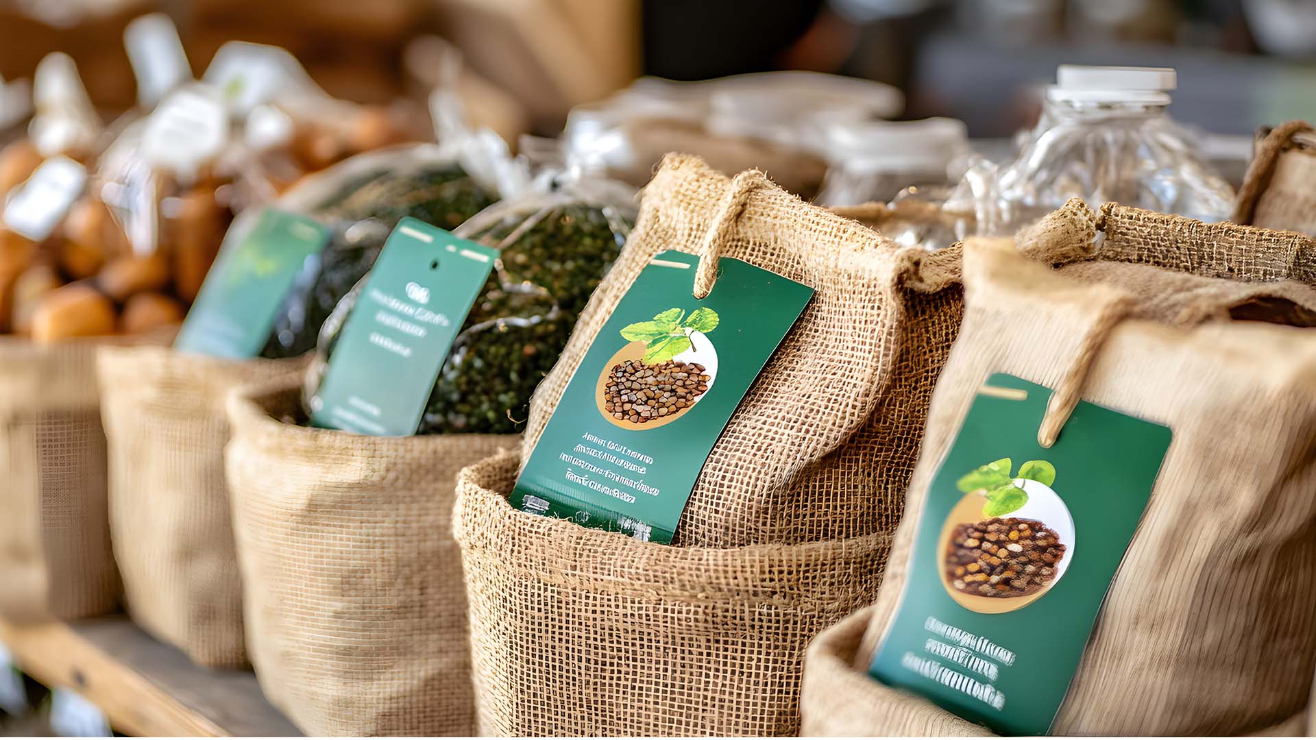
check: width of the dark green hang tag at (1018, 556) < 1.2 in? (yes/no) No.
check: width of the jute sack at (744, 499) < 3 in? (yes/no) No.
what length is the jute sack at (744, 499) Approximately 22.0 cm.
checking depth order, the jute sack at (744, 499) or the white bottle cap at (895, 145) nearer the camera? The jute sack.
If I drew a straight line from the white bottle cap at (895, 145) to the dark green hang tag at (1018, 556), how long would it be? Approximately 41.8 cm.
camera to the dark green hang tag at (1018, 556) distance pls Approximately 57.4 cm.
